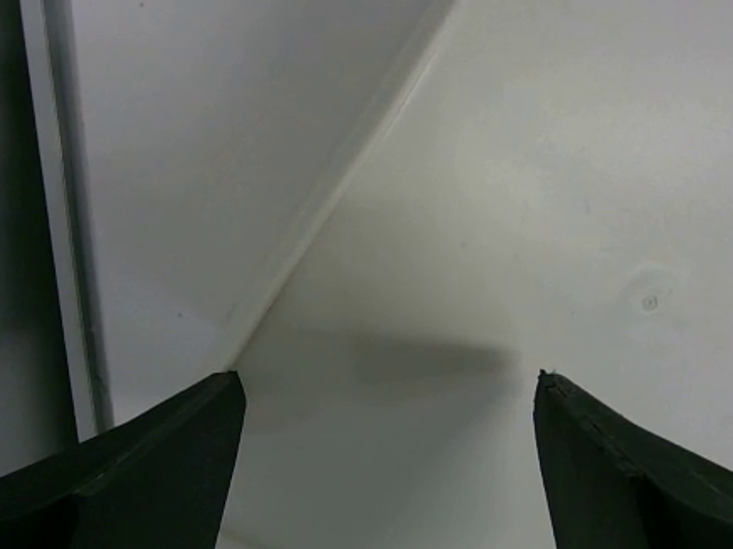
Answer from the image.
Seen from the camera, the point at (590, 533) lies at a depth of 101 millimeters.
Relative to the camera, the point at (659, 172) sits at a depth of 148 millimeters.
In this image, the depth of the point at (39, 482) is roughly 87 millimeters.
